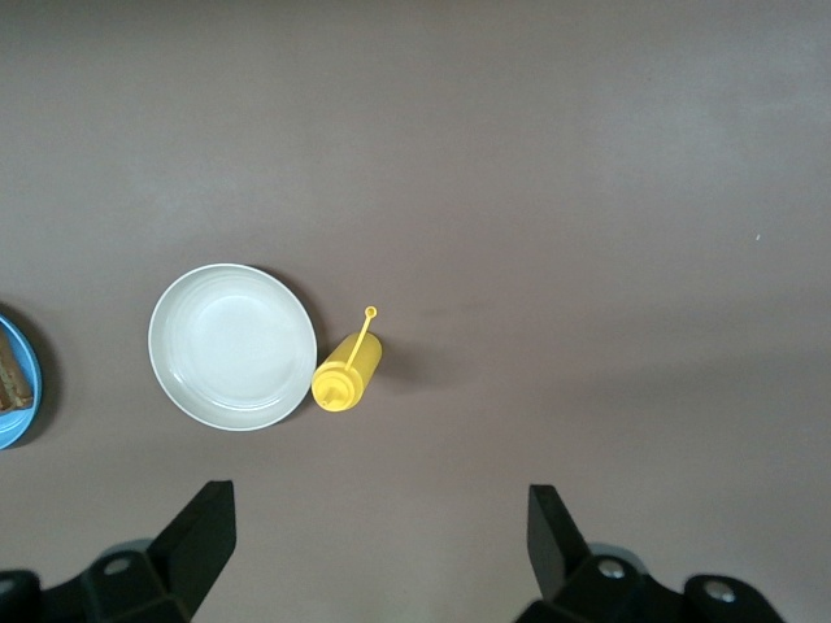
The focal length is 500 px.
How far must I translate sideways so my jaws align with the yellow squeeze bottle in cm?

left by 5.4

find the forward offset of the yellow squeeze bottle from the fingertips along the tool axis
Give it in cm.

27.5

